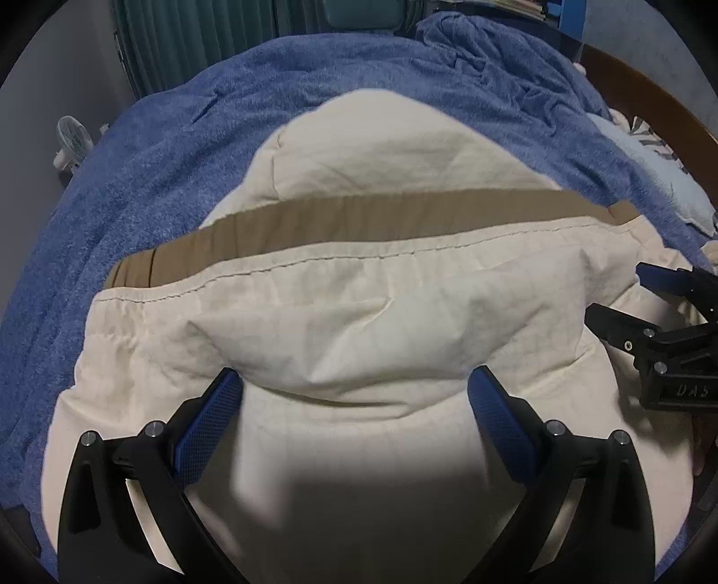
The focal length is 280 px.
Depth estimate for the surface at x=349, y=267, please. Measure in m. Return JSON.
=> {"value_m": 0.110}
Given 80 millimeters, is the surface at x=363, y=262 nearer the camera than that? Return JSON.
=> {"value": false}
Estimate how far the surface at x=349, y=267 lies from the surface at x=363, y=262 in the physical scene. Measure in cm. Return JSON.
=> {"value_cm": 0.6}
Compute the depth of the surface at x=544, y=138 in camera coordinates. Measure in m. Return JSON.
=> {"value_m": 0.335}
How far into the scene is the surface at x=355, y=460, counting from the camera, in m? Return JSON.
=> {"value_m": 0.094}
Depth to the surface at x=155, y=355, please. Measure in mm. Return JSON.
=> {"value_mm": 103}
